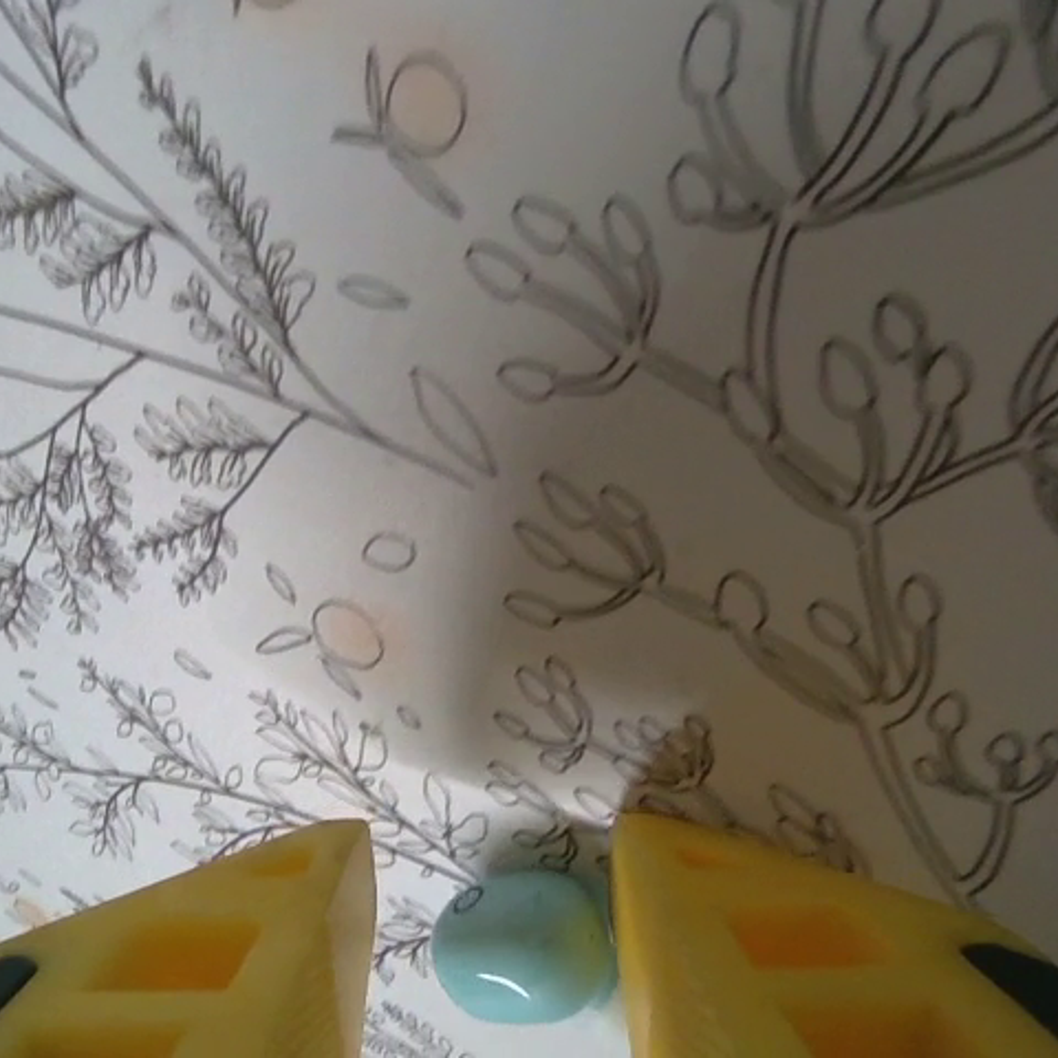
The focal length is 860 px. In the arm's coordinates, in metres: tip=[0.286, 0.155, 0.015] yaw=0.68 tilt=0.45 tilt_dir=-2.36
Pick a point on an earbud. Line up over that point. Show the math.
Earbud: at (523, 948)
Going straight down, the gripper lands at: (516, 816)
Offset right in the image ≈ 0.005 m
Offset up in the image ≈ -0.009 m
Image right, in the arm's axes = (cos(yaw), sin(yaw)) = (cos(0.68), sin(0.68)) = (0.778, 0.629)
Image up, in the arm's axes = (-sin(yaw), cos(yaw)) = (-0.629, 0.778)
Move = offset right × image right + offset up × image up = 0.005 × (0.778, 0.629) + (-0.009) × (-0.629, 0.778) = (0.010, -0.004) m
New position = tip + move = (0.286, 0.155) + (0.010, -0.004) = (0.296, 0.151) m
Distance to move = √(0.010² + (-0.004)²) = 0.011 m
Already lined up (within 0.02 m)? 0.011 < 0.02, so yes
